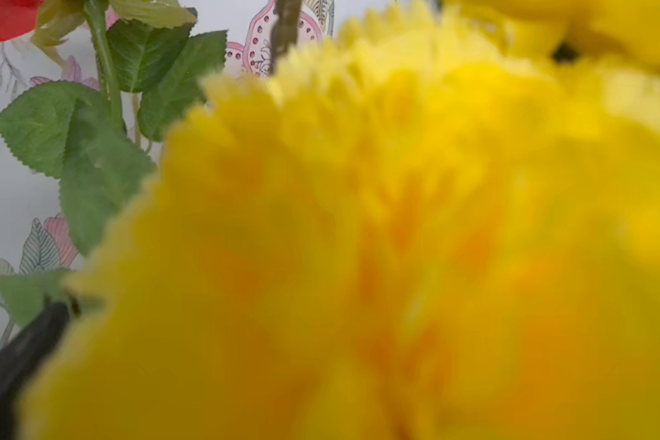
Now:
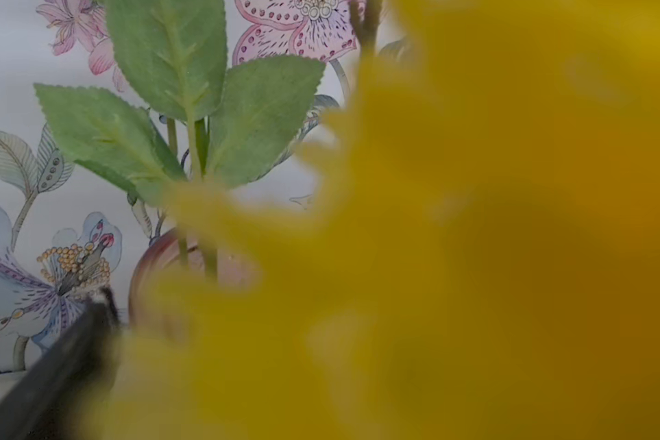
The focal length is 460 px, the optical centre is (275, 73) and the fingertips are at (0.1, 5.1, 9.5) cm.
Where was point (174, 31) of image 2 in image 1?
[122, 206]
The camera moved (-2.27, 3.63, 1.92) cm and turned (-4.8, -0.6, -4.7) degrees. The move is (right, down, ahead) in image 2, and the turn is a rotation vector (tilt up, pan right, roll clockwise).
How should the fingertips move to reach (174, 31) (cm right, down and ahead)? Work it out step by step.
Same point in image 1: (122, 206)
Lens distortion: small, but non-square pixels can throw off triangulation
Depth ≈ 14.1 cm
Right of the camera = (x - centre x) · depth / focal length = (174 - 275) · 14.1 / 460 = -3.1 cm
Down from the camera = (y - centre y) · depth / focal length = (31 - 73) · 14.1 / 460 = -1.3 cm
Offset = (right, down, depth) - fingertips = (-3.1, -1.3, 14.1) - (0.1, 5.1, 9.5) = (-3.2, -6.4, 4.6) cm
Between the fingers? no
